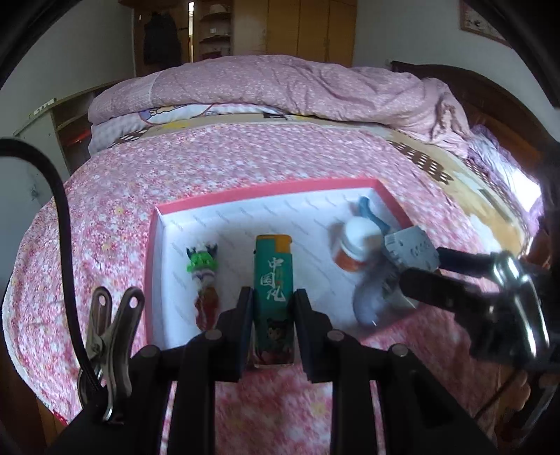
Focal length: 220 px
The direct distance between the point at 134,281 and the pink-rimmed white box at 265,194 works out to seventeen centimetres.
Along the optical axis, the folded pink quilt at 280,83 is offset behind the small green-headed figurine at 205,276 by forty-three centimetres.
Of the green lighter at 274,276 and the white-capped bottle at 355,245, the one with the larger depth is the white-capped bottle.
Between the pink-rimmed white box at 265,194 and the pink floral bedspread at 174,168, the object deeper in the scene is the pink floral bedspread.
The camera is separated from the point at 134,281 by nineteen centimetres.
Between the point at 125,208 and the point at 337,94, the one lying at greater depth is the point at 337,94.
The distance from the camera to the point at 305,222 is twenty-five centimetres.
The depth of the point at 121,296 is eighteen centimetres.
